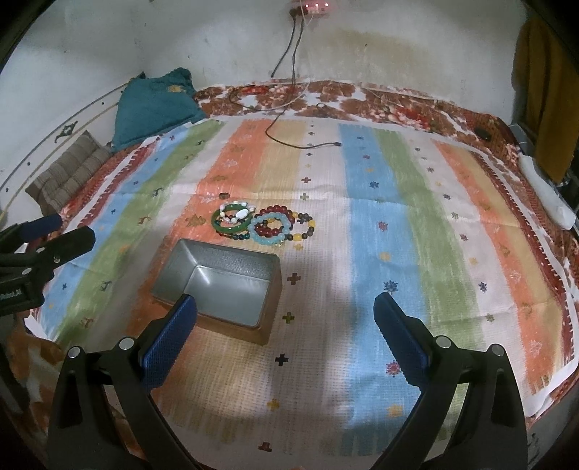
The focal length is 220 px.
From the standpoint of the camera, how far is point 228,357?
236mm

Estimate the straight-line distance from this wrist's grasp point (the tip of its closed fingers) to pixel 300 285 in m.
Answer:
0.176

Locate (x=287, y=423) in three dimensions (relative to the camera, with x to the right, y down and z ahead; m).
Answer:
(-0.002, 0.198, 0.175)

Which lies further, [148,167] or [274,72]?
[274,72]

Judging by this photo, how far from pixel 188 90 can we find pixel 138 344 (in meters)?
1.200

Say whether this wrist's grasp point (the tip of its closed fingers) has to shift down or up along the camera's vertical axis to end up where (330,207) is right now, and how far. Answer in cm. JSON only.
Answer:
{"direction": "up", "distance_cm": 8.9}

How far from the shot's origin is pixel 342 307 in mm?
275

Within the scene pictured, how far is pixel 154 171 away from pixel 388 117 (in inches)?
32.60

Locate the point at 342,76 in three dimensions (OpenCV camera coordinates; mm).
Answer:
(249, -742, 811)

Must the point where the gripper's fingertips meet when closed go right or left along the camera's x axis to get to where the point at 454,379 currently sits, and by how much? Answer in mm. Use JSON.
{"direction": "right", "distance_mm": 51}

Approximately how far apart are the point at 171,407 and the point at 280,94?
1.033 meters

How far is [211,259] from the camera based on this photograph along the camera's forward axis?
296mm

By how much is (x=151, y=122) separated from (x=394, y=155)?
34.66 inches

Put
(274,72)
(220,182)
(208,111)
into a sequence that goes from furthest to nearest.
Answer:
(274,72), (208,111), (220,182)

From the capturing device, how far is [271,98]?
0.789 meters

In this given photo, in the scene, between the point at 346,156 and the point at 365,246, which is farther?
the point at 346,156

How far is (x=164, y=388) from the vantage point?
0.194m

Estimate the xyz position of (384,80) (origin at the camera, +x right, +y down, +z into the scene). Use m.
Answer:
(0.442, -0.728, 0.772)

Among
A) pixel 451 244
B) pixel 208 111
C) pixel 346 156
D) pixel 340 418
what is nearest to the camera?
pixel 340 418

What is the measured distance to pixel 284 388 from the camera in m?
0.207

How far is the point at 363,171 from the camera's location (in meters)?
0.471

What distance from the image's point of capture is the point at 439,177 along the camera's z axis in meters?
0.468

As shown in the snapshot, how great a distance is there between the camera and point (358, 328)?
9.98 inches

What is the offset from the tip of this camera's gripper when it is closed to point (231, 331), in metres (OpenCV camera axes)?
(-0.066, 0.071, 0.102)

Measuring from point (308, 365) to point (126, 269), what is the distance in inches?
13.20

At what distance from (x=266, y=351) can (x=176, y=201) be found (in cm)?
35.3

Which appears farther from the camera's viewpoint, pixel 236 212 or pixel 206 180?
pixel 206 180
